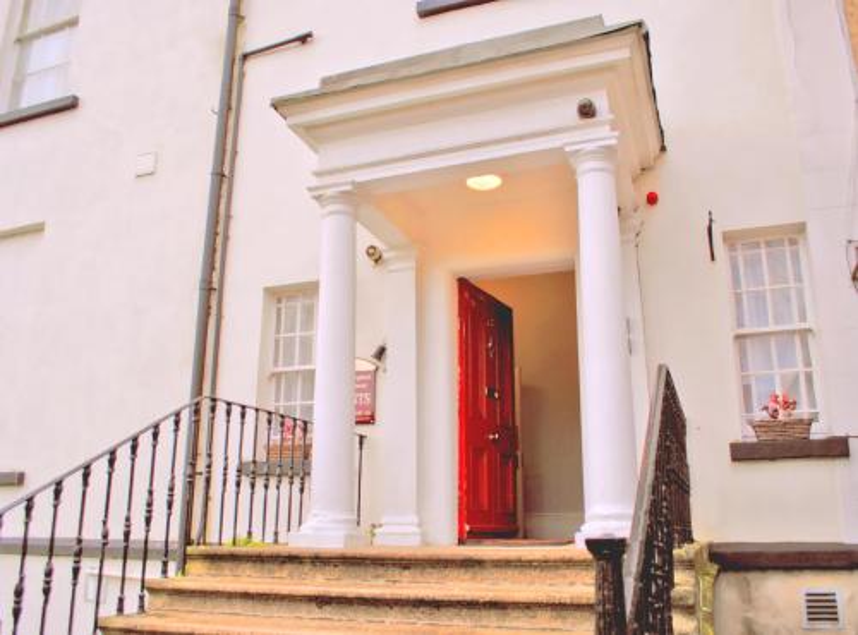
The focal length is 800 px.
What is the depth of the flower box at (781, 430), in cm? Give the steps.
Edge pixels: (751, 428), (811, 425)
Actual size ≈ 37.3 cm
Size in the image = √((811 - 751)² + (428 - 425)²) = 60 px
Distance = focal length · actual size / size in the image = 800 · 37.3 / 60 = 497.3 cm
